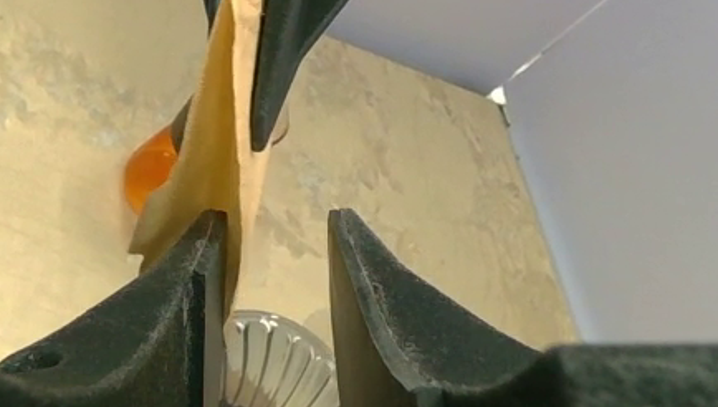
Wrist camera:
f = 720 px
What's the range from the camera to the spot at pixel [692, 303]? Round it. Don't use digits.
seventy-eight centimetres

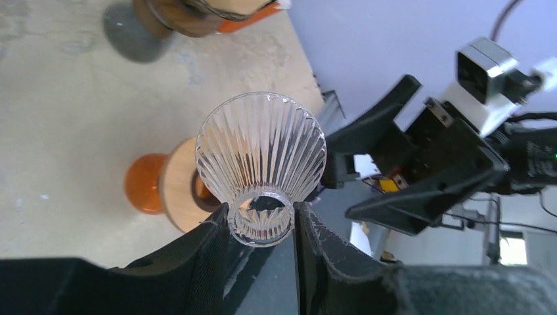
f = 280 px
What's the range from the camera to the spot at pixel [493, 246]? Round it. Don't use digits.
sixty-three centimetres

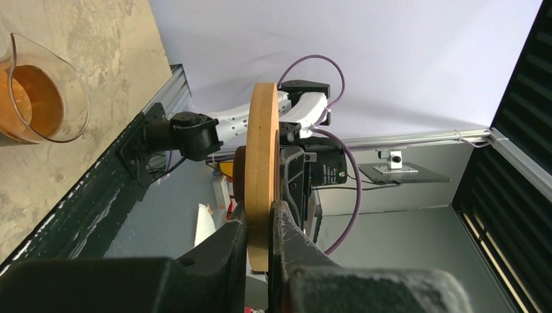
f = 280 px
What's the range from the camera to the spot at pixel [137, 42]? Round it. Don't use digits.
fifty-eight centimetres

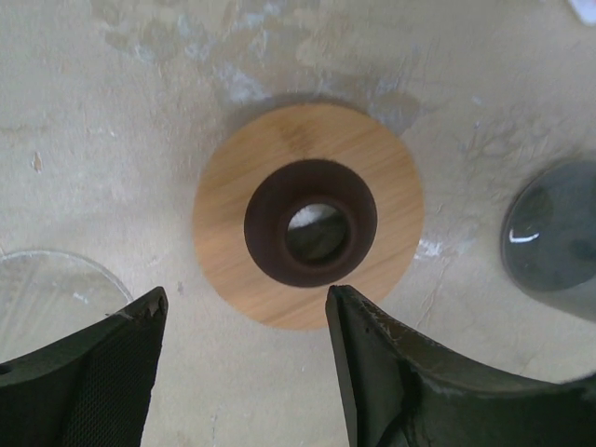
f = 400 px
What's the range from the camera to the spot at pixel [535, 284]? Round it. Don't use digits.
twenty-five centimetres

